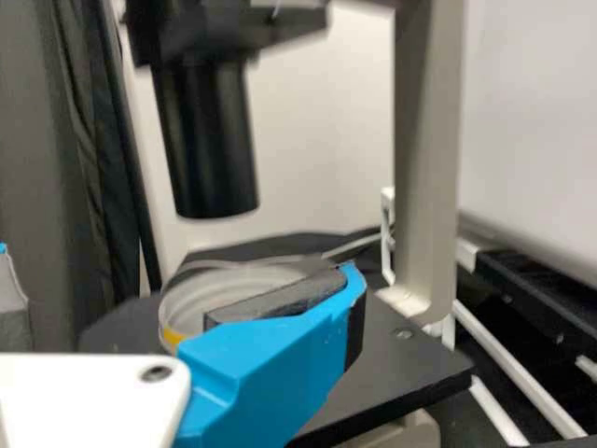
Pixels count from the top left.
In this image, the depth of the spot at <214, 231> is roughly 952 mm.
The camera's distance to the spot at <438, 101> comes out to 239 mm.
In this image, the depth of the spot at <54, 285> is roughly 768 mm.
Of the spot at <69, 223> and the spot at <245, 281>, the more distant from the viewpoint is the spot at <69, 223>.
